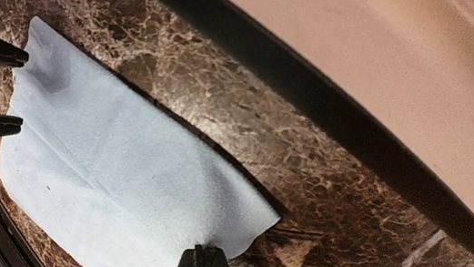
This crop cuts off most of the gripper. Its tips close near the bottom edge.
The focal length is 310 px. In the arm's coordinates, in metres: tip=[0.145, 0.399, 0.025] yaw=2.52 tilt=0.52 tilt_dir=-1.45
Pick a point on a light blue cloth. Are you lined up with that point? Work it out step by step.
Light blue cloth: at (122, 186)
Where the gripper would land: (215, 243)
Error right in the image ≈ -0.039 m
Error up in the image ≈ 0.017 m
Image right, in the arm's axes = (cos(yaw), sin(yaw)) = (cos(2.52), sin(2.52)) = (-0.813, 0.582)
Image up, in the arm's axes = (-sin(yaw), cos(yaw)) = (-0.582, -0.813)
Move = error right · image right + error up · image up = -0.039 · (-0.813, 0.582) + 0.017 · (-0.582, -0.813) = (0.022, -0.037) m
Target = tip + move = (0.145, 0.399) + (0.022, -0.037) = (0.167, 0.362) m
Distance to move = √(0.022² + (-0.037)²) = 0.043 m
Lined up (within 0.02 m)? 0.043 ≥ 0.02, so no
